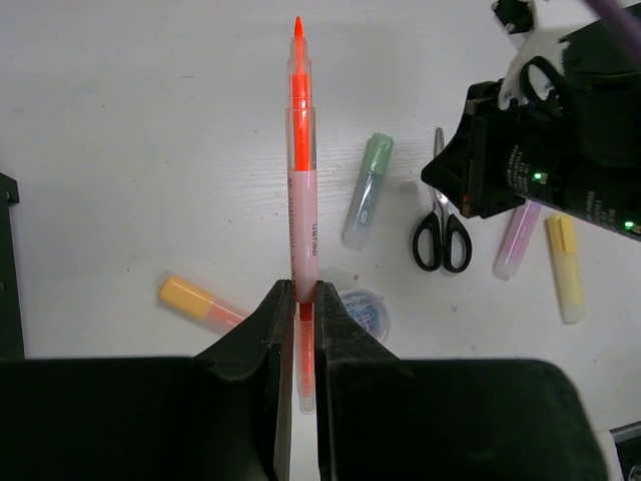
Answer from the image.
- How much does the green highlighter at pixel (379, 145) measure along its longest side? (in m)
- 0.119 m end to end.
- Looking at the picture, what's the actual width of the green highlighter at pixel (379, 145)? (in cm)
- That'd be about 2.5 cm.
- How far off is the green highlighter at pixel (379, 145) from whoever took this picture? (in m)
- 0.394 m or so.
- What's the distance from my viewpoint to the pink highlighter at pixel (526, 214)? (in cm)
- 42.0 cm from the camera.
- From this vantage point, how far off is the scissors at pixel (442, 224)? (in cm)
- I'd estimate 40.5 cm.
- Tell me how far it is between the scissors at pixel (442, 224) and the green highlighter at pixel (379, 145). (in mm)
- Roughly 104 mm.
